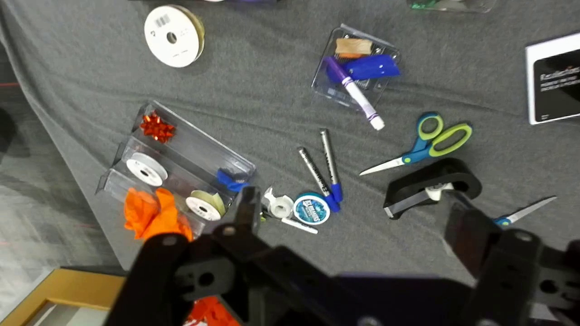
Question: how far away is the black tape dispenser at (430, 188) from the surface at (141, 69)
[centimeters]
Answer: 57.6 cm.

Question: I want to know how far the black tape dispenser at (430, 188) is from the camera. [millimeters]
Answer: 566 mm.

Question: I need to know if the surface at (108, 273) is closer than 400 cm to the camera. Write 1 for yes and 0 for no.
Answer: 1

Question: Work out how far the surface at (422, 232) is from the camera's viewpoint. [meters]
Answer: 0.707 m.

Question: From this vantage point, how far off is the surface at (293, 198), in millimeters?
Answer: 733 mm.

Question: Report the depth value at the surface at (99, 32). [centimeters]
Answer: 61.7 cm.

